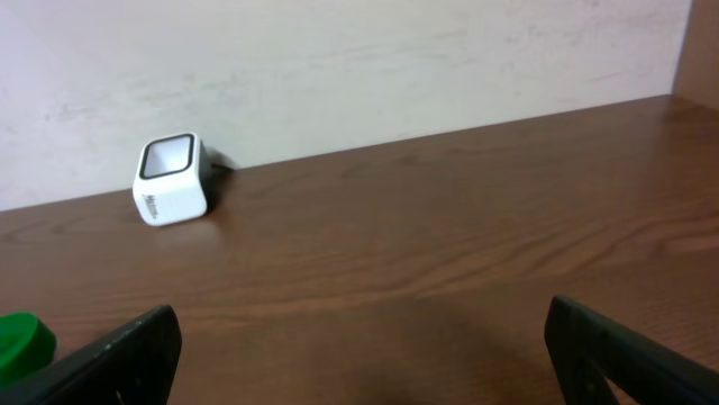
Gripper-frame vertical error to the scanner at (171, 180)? Down by 9.7 cm.
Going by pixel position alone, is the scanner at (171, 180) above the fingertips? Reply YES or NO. YES.
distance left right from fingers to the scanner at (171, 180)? Left by 23.9 cm.
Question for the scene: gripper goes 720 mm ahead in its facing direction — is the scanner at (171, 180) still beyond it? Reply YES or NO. NO.
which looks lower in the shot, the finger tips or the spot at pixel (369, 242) The finger tips.
